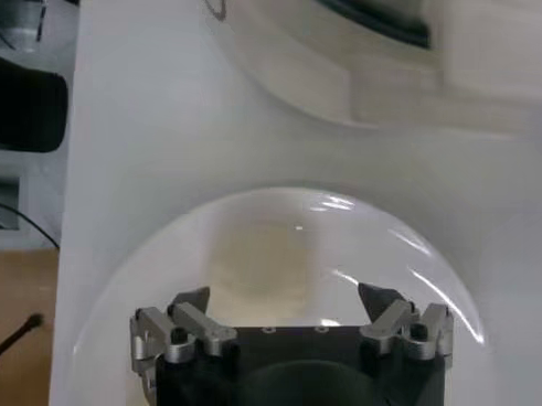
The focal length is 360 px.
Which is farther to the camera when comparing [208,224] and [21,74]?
[21,74]

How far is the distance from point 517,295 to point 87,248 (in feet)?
1.151

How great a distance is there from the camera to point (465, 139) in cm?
30.7

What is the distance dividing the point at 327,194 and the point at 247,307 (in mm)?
102

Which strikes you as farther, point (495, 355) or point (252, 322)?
point (495, 355)

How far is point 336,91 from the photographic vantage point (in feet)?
0.953

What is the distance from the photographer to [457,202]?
0.303 meters

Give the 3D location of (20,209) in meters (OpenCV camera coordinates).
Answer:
(-0.534, 0.013, 0.767)

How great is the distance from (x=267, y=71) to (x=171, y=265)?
165mm

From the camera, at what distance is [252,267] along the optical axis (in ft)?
0.886

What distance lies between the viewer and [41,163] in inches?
30.12

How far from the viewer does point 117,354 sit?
0.846 feet

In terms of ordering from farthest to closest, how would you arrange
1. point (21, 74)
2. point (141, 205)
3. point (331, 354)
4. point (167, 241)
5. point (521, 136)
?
point (21, 74) > point (521, 136) > point (141, 205) > point (167, 241) > point (331, 354)

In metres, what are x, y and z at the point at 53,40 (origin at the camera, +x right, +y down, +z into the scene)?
(-0.471, -0.352, 0.785)

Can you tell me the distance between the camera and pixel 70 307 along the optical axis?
0.900 ft

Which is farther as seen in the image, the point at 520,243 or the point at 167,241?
the point at 520,243

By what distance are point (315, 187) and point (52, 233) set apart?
707mm

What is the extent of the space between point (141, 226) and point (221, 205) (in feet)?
0.233

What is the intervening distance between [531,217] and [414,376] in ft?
0.797

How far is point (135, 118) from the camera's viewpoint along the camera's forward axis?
0.289 meters

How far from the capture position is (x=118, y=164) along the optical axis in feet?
0.936

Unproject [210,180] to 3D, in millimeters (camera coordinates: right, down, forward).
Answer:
(-48, -18, 289)

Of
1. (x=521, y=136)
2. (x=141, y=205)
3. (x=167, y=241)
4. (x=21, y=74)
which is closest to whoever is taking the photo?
(x=167, y=241)
